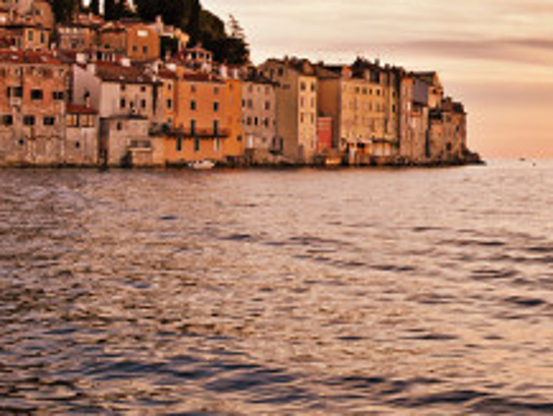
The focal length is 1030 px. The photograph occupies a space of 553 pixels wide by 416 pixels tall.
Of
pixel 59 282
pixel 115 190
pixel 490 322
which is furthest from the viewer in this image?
pixel 115 190

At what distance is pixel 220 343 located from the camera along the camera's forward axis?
17.7 metres

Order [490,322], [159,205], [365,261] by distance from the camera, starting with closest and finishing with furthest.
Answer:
[490,322] < [365,261] < [159,205]

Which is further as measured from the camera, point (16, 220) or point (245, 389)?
point (16, 220)

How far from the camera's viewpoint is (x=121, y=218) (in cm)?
4923

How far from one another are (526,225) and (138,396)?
120 ft

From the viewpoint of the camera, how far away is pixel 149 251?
112 feet

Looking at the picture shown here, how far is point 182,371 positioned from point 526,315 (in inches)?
303

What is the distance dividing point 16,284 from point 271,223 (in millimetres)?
22016

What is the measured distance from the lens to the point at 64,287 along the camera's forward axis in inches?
994

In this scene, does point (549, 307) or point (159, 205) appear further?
point (159, 205)

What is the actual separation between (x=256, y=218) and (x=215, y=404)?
36634 mm

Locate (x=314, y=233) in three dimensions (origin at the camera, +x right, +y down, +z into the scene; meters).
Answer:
(1.59, 1.00, 41.40)

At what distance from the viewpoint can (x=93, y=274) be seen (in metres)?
27.9

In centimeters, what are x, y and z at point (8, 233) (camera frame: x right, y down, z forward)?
(-906, 80, 3972)

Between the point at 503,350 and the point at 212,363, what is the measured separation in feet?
14.7

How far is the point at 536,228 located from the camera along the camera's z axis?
46.1 metres

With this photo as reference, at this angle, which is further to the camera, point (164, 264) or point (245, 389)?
point (164, 264)

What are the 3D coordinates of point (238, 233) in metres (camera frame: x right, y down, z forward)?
(-1.31, 0.96, 41.36)

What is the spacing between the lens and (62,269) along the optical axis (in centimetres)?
2889

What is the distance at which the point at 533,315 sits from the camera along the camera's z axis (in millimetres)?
20099

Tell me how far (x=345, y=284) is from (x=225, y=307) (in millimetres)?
4442

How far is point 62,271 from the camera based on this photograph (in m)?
28.3
